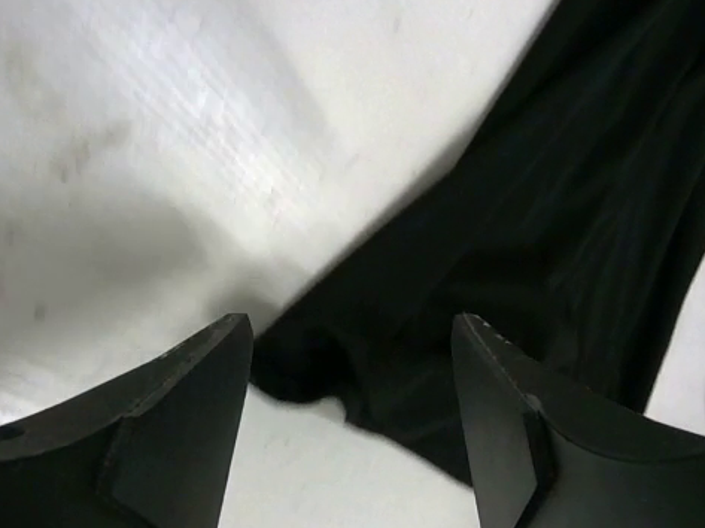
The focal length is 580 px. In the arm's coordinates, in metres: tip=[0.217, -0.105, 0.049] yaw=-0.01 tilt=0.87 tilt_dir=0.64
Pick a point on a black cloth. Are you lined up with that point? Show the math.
Black cloth: pixel (568, 225)
Where the gripper would land if lowered vertically: (256, 278)
Offset right in the image ≈ 0.170 m
Offset up in the image ≈ -0.021 m (as if seen from straight overhead; perspective puts the point's pixel above the landing spot)
Image right, in the arm's axes = (cos(yaw), sin(yaw)) = (cos(-0.01), sin(-0.01)) = (1.000, -0.010)
Image up, in the arm's axes = (-sin(yaw), cos(yaw)) = (0.010, 1.000)
Move = offset right × image right + offset up × image up = 0.170 × (1.000, -0.010) + (-0.021) × (0.010, 1.000) = (0.170, -0.023) m
Target = tip + move = (0.217, -0.105) + (0.170, -0.023) = (0.387, -0.128) m
Distance to move = √(0.170² + (-0.023)²) = 0.172 m
Lined up (within 0.02 m)? 0.172 ≥ 0.02, so no
